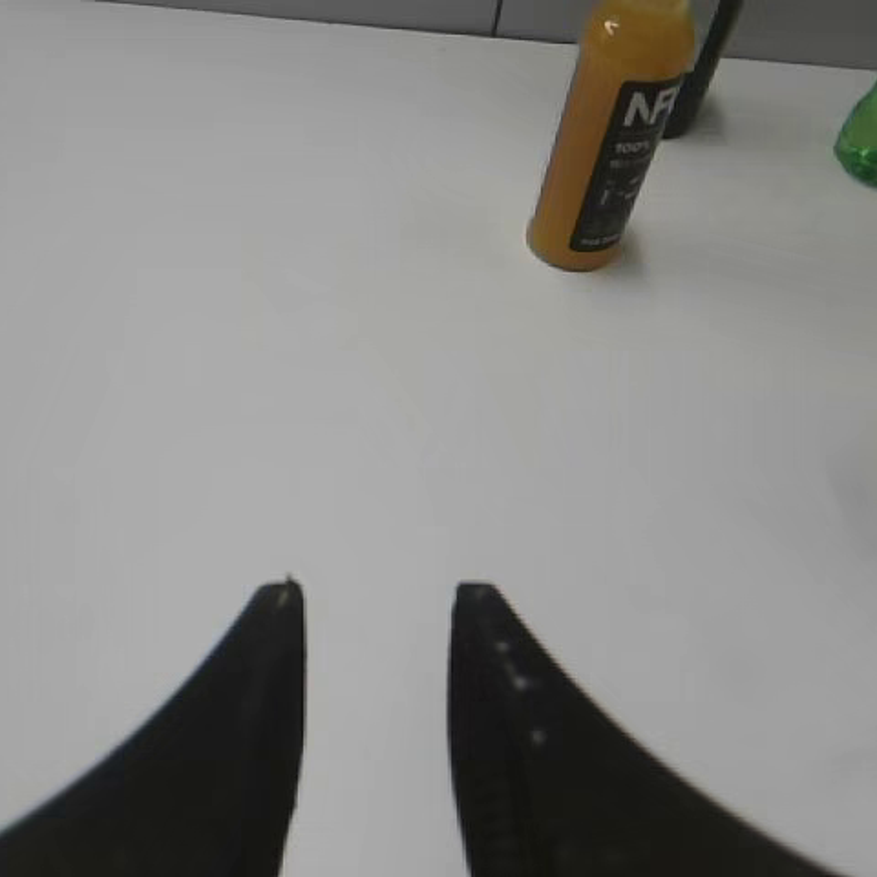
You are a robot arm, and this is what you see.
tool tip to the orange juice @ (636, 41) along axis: 31.6 cm
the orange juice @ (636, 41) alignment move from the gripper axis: 11.2 cm to the right; 8.6 cm up
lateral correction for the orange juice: right
